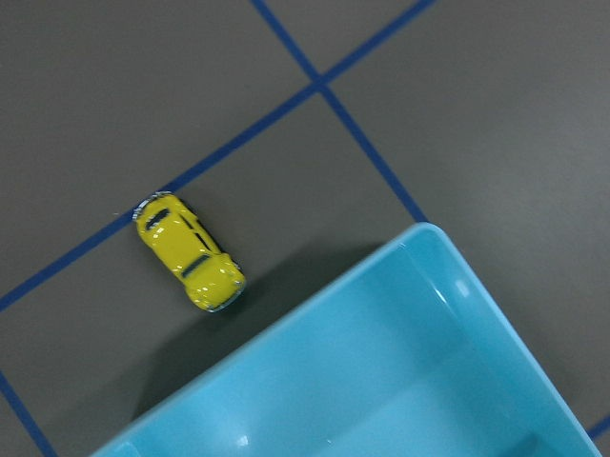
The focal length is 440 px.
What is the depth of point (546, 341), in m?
0.393
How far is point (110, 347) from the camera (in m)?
0.398
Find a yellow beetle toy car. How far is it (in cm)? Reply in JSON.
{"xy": [170, 228], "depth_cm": 37.0}
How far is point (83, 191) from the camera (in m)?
0.405
